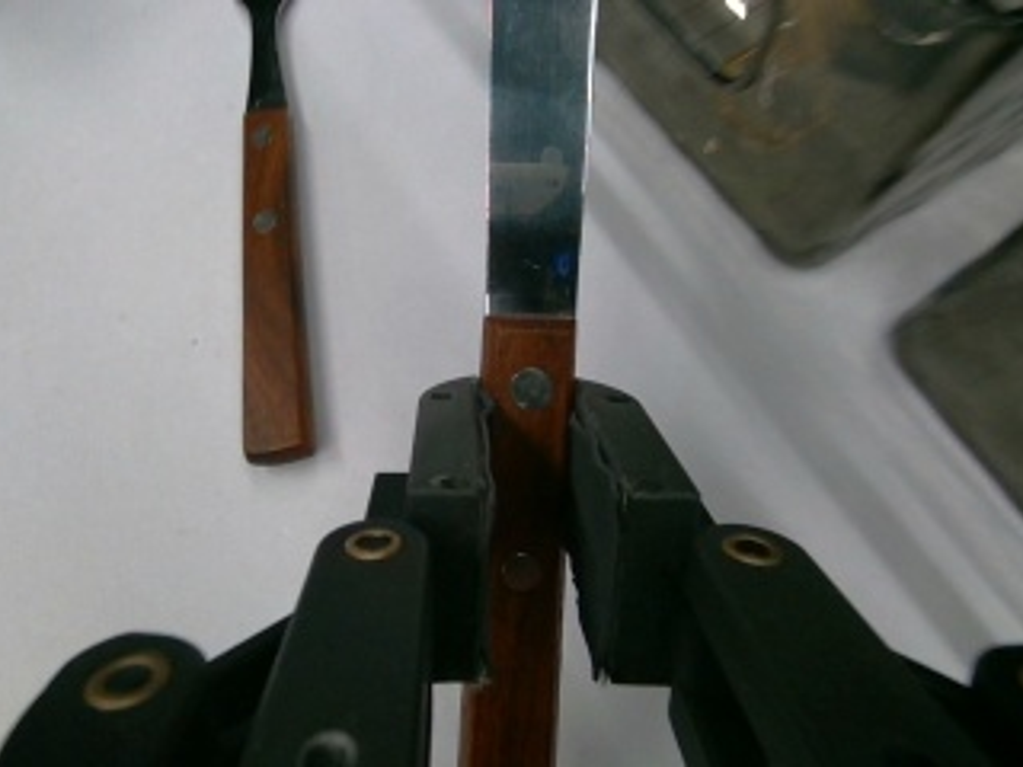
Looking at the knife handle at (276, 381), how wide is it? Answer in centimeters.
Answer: 1.4 centimeters
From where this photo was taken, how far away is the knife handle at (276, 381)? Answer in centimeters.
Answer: 16.2 centimeters
